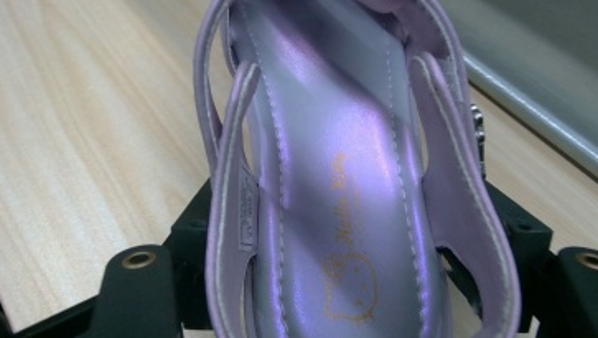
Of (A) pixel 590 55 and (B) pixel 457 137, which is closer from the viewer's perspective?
(B) pixel 457 137

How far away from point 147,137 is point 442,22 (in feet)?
0.418

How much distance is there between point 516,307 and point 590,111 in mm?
168

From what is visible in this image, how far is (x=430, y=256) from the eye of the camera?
8.3 centimetres

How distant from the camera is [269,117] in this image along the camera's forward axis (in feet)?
0.316

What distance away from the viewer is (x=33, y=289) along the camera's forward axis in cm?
12.6

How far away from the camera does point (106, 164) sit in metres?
0.152

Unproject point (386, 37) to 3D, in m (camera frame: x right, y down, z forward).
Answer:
(0.024, -0.037, 0.099)

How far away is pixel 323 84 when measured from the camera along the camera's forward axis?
0.099 metres

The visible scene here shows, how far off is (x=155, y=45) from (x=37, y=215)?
3.87 inches

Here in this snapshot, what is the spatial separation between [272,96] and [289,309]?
54 millimetres

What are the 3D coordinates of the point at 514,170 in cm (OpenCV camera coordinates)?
(9.8, 0.1, 15.8)

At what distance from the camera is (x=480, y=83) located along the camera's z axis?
0.178m

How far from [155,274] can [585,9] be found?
0.923 ft

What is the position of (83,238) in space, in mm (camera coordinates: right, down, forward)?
(-81, 26, 136)

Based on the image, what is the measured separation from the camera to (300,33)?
0.342ft

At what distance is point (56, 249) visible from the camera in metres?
0.133

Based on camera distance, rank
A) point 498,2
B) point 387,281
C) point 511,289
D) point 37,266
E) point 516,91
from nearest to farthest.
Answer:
point 511,289 → point 387,281 → point 37,266 → point 516,91 → point 498,2

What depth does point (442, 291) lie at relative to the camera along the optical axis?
0.081 meters

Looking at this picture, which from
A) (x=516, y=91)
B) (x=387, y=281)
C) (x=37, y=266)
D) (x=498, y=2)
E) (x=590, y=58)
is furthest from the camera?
(x=498, y=2)

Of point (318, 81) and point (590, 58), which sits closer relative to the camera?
point (318, 81)

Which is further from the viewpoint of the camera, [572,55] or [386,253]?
[572,55]

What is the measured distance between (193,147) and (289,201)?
0.272ft
